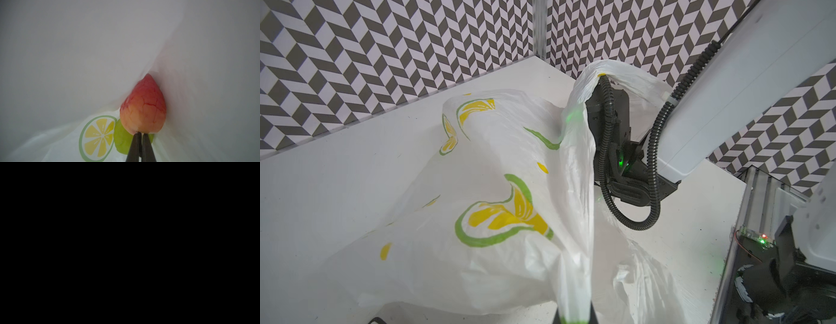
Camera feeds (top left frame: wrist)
What is the depth value of the point at (84, 77)? Reply in plain English.
About 18.2 centimeters from the camera.
From the camera, how far is the point at (139, 137)? Reply in plain English.
It's about 8.0 centimeters away.
The point at (148, 154) is less than 10 centimeters from camera, true?
yep
Could you estimate how far the point at (152, 123) is from the camera? Reply in plain English.
Its depth is about 8.7 centimeters.
distance the point at (84, 77) and the point at (148, 154)
Reply in plain English.
Looks like 17.1 centimeters.
